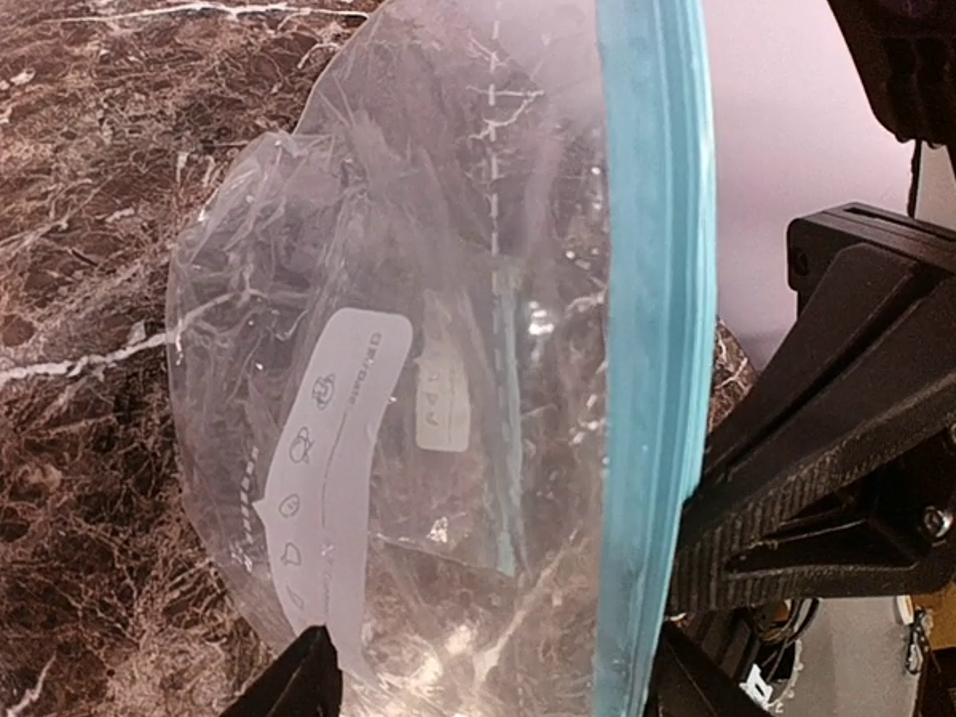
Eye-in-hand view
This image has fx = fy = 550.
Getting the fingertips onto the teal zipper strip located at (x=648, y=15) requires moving 0.018 metres right, 0.102 metres up and 0.004 metres forward.
